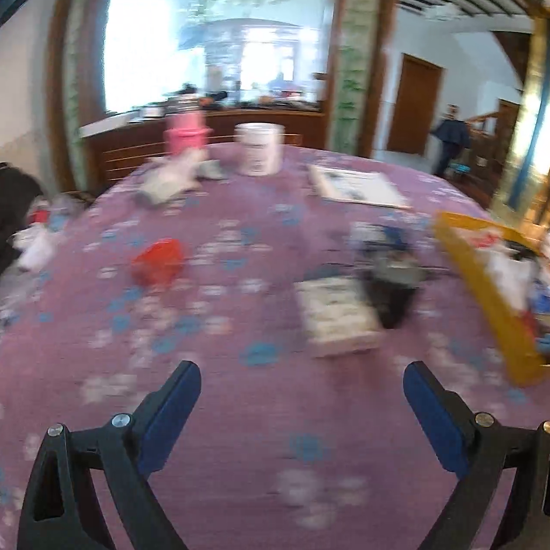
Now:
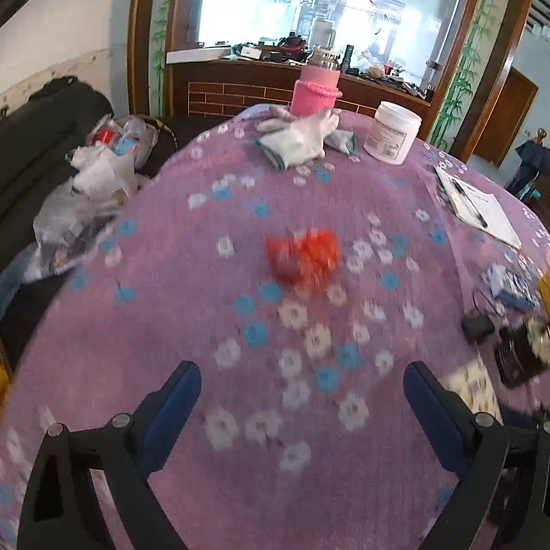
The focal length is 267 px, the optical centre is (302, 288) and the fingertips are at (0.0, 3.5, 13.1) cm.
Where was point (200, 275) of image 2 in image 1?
[86, 294]
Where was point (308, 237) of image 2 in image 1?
[148, 250]
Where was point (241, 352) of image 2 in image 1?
[108, 337]
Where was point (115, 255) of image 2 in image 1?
[34, 296]
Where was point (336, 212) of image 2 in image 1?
[196, 226]
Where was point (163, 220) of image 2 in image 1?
[67, 266]
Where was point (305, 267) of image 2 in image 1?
[153, 271]
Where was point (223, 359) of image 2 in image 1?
[96, 343]
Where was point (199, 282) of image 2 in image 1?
[85, 299]
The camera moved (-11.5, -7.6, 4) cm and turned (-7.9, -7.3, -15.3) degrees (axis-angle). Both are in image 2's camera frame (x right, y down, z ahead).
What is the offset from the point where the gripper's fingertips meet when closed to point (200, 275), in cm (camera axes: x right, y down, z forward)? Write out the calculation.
In image 1: (86, 294)
Lens distortion: too large to triangulate
Depth ~ 21.5 cm
Right of the camera ~ -8.7 cm
Down from the camera ~ -1.1 cm
Offset = (right, down, depth) - fingertips = (-8.7, -1.1, 21.5) - (0.0, 3.5, 13.1) = (-8.7, -4.6, 8.4) cm
Is that point where the fingertips would close? no
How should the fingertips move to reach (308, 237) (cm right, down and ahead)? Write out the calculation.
In image 1: (148, 250)
Lens distortion: too large to triangulate
Depth ~ 22.2 cm
Right of the camera = (x - centre x) * depth / focal length = (308 - 302) * 22.2 / 267 = 0.5 cm
Down from the camera = (y - centre y) * depth / focal length = (237 - 288) * 22.2 / 267 = -4.2 cm
Offset = (right, down, depth) - fingertips = (0.5, -4.2, 22.2) - (0.0, 3.5, 13.1) = (0.5, -7.7, 9.1) cm
Is that point where the fingertips would close? no
